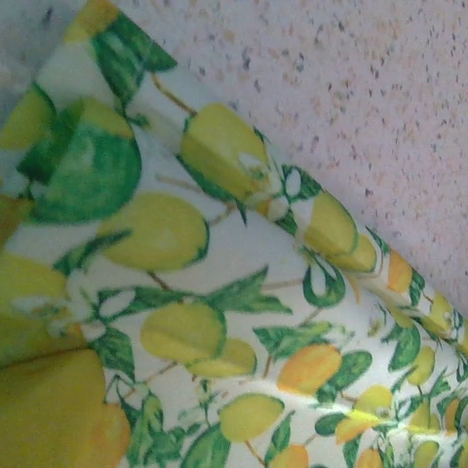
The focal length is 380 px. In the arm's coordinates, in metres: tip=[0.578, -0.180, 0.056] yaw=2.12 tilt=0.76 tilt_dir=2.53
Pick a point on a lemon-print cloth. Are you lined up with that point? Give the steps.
Lemon-print cloth: at (253, 343)
Going straight down, the gripper lands at: (237, 340)
Offset right in the picture ≈ 0.006 m
Offset up in the picture ≈ -0.002 m
Picture right, in the arm's axes = (cos(yaw), sin(yaw)) = (cos(2.12), sin(2.12)) = (-0.522, 0.853)
Picture up, in the arm's axes = (-sin(yaw), cos(yaw)) = (-0.853, -0.522)
Move = offset right × picture right + offset up × picture up = 0.006 × (-0.522, 0.853) + (-0.002) × (-0.853, -0.522) = (-0.001, 0.006) m
Target = tip + move = (0.578, -0.180) + (-0.001, 0.006) = (0.577, -0.174) m
Distance to move = √((-0.001)² + 0.006²) = 0.006 m
Lined up (within 0.02 m)? 0.006 < 0.02, so yes
